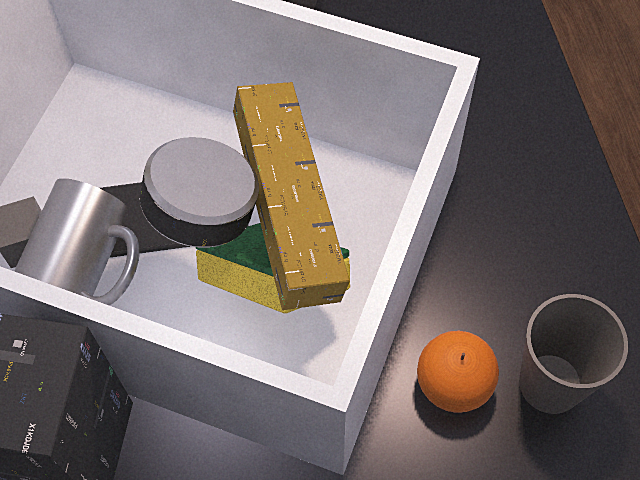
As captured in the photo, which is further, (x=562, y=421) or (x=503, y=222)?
(x=503, y=222)

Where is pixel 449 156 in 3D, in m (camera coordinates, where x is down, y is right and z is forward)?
(-0.066, 0.103, 0.785)

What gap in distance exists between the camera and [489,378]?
77.0 centimetres

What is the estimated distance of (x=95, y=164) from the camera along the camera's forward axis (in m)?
0.92

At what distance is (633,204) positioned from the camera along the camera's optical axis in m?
1.93

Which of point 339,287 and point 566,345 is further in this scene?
point 566,345

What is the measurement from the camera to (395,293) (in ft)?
2.33

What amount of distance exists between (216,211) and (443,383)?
22.3 cm

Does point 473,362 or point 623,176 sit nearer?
point 473,362

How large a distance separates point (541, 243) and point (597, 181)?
0.281 feet

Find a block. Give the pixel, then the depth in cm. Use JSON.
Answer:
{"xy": [17, 228], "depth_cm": 84.3}

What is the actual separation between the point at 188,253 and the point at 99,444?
204 mm

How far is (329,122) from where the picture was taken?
894 mm

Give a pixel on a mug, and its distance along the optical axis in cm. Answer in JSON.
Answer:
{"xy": [79, 241], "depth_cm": 79.5}

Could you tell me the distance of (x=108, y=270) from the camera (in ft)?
2.85

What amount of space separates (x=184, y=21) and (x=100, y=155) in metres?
0.16

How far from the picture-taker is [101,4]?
34.02 inches

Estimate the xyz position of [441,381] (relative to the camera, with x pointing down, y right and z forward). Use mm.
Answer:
(110, 94, 767)

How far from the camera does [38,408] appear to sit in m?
0.64
